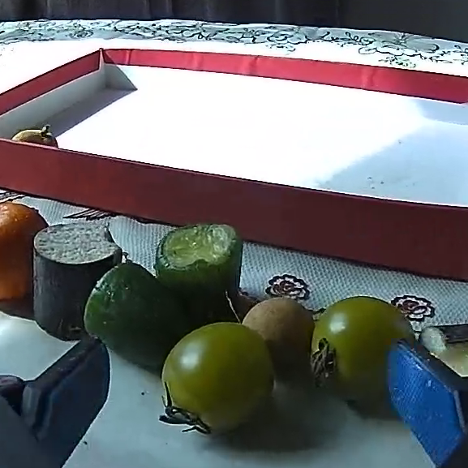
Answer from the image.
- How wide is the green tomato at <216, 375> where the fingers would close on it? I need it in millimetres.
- 33 millimetres
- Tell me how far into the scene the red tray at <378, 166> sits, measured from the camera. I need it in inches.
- 14 inches
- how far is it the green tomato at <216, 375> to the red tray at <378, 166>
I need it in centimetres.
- 21 centimetres
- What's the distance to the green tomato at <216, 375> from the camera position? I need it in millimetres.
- 171 millimetres
